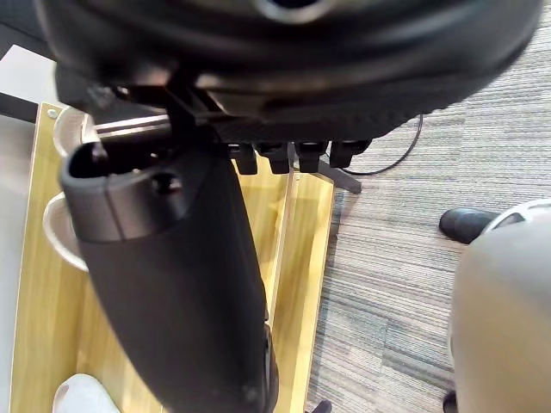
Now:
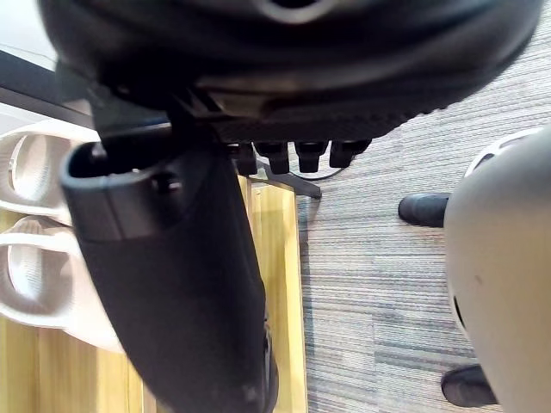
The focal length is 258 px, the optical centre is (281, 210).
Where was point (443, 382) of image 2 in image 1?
[446, 400]
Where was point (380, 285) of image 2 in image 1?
[402, 292]
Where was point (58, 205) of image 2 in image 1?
hidden
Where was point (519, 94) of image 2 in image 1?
out of view
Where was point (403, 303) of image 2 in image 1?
[423, 315]
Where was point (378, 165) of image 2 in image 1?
[428, 171]
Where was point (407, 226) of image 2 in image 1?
[445, 240]
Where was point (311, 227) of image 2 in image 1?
[343, 221]
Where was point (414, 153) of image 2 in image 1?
[471, 165]
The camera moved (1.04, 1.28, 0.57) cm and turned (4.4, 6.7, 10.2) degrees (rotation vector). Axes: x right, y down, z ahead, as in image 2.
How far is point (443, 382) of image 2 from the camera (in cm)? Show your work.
In image 1: (446, 400)
Lens distortion: small
Corrected for the turn = (446, 400) rotated by (-4.4, -6.7, -10.2) degrees = (445, 387)
Disparity in y = 387 - 382 = 5 px, too small to triangulate
Depth ≈ 48.0 cm
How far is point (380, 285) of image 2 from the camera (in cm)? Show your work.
In image 1: (402, 292)
Lens distortion: small
Corrected for the turn = (402, 292) rotated by (-4.4, -6.7, -10.2) degrees = (383, 290)
Disparity in y = 290 - 285 = 5 px, too small to triangulate
Depth ≈ 54.6 cm
